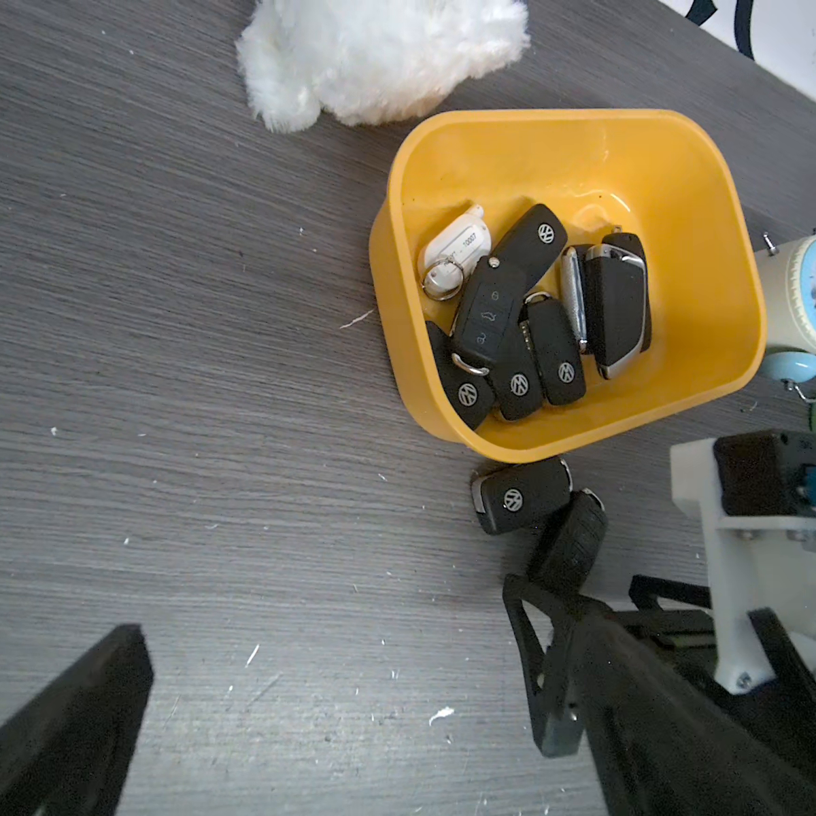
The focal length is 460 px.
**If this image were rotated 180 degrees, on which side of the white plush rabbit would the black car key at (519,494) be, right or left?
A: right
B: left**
B

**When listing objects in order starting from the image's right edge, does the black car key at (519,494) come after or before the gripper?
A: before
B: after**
A

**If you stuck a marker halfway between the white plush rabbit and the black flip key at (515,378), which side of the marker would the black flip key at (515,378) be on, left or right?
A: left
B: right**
B

